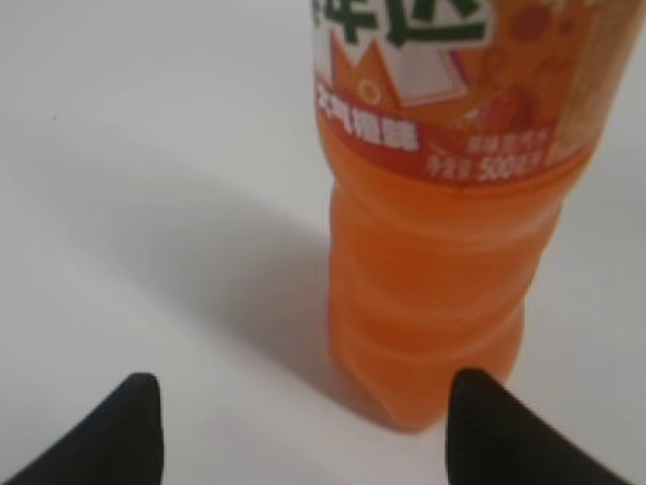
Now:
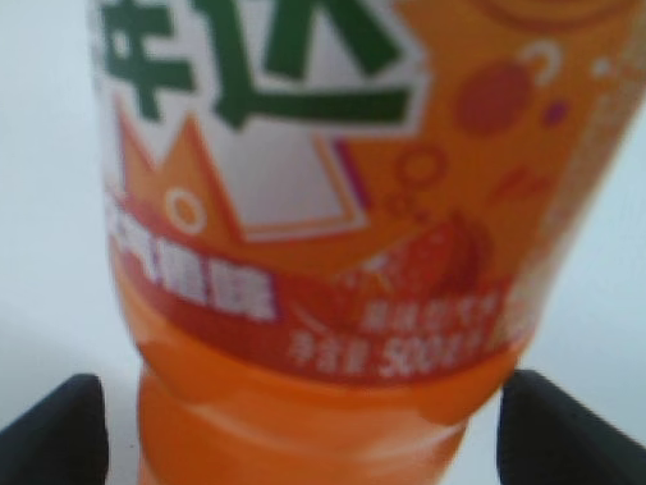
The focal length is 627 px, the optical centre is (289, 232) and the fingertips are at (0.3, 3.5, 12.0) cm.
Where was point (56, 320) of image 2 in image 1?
[258, 179]
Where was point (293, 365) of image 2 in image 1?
[429, 176]
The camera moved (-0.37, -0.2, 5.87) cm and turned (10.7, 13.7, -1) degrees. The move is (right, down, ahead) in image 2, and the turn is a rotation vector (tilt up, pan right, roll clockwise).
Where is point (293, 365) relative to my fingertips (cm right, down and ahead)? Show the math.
Same point in image 1: (429, 176)
Lens distortion: small
Corrected for the turn = (429, 176) rotated by (-10.7, -13.7, 1) degrees = (276, 295)
Disparity in y = 295 - 365 = -70 px
Pixels from centre = 295 - 232 = 63 px
Depth = (focal length * move down - pixels from centre * move ahead) / disparity = (627 * (-0.2) - 63 * 5.87) / (-70) = (-125.4 - 369.81) / (-70) = -495.21 / (-70) = 7.1 cm
Right of the camera = (x - centre x) * depth / focal length = (293 - 289) * 7.1 / 627 = 0.0 cm
Down from the camera = (y - centre y) * depth / focal length = (365 - 232) * 7.1 / 627 = 1.5 cm
From the fingertips = (right, down, depth) - fingertips = (0.0, 1.5, 7.1) - (0.3, 3.5, 12.0) = (-0.3, -2.0, -4.9) cm
Would the fingertips close on that exact spot? no
